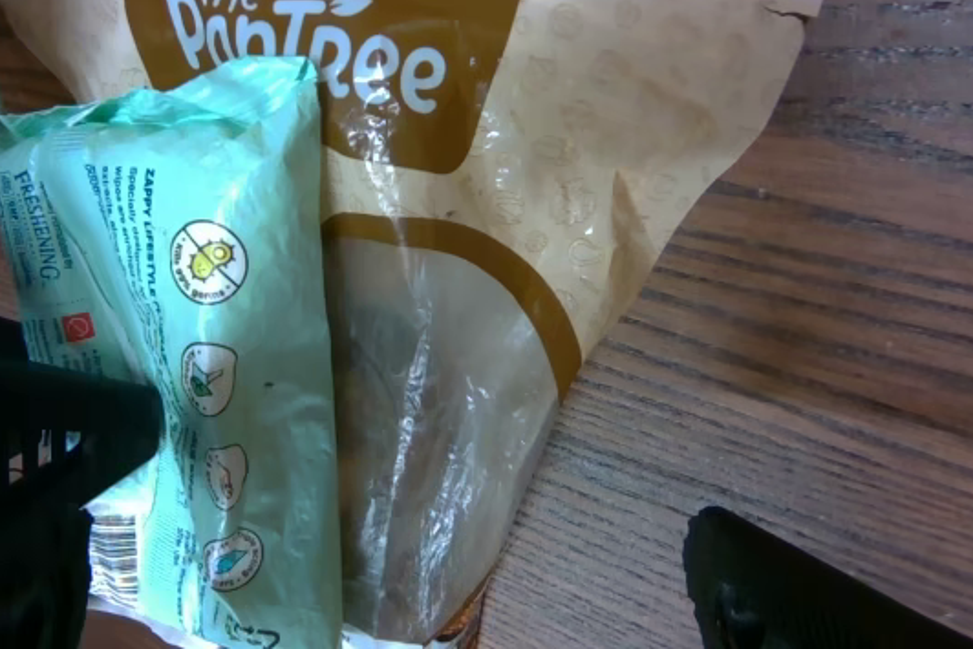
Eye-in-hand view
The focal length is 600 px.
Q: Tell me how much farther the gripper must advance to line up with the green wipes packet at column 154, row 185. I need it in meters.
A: 0.026 meters
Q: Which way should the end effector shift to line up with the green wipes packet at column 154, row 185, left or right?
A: Left
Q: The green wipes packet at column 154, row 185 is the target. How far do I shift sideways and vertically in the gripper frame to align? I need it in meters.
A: 0.041 meters left, 0.050 meters up
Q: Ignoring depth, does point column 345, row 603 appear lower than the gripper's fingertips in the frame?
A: Yes
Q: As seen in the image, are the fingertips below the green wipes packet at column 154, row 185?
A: Yes
